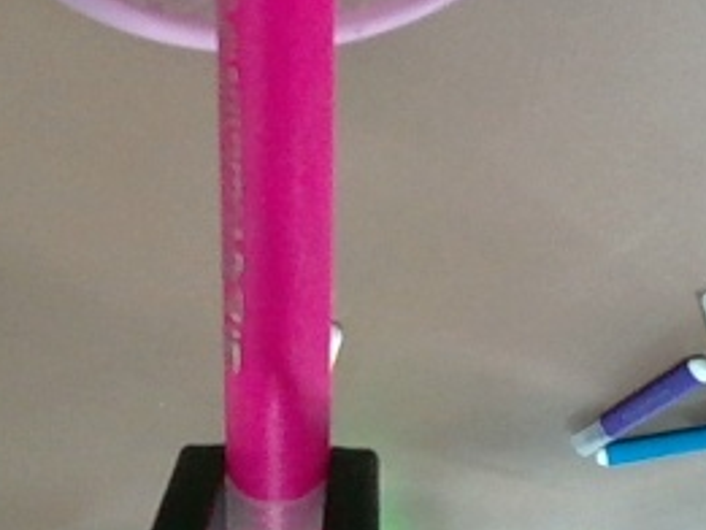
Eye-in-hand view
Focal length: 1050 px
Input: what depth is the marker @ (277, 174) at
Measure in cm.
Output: 13.2 centimeters.
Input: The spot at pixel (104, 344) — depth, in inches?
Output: 19.2 inches.
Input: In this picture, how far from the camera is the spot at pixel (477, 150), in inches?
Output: 15.3 inches.
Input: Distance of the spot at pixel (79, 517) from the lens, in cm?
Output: 70.9 centimeters.
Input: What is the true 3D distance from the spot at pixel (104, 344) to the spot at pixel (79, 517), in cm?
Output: 26.5 centimeters.
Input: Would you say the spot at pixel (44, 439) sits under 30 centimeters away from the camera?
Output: No.
